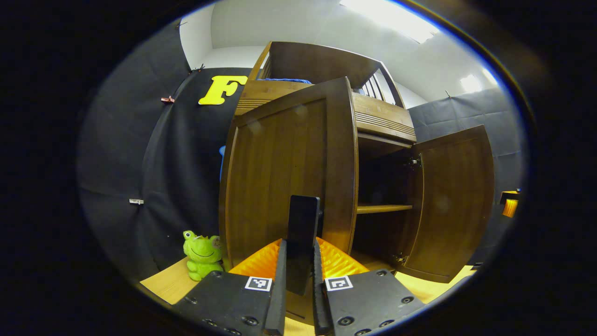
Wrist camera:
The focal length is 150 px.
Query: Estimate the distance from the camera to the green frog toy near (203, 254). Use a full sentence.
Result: The estimated depth of the green frog toy near (203, 254) from the camera is 13.8 inches.
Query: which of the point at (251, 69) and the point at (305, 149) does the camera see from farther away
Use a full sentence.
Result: Seen from the camera, of the point at (251, 69) and the point at (305, 149) the further one is the point at (251, 69).
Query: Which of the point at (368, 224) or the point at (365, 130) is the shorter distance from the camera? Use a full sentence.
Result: Comparing the point at (368, 224) with the point at (365, 130), the nearer to the camera is the point at (365, 130).
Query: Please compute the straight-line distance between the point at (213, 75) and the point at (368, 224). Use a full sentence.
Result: A string stretched from the point at (213, 75) to the point at (368, 224) would measure 60.7 inches.
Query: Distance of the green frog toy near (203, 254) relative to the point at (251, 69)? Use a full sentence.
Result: The distance separating the point at (251, 69) and the green frog toy near (203, 254) is roughly 53.1 inches.
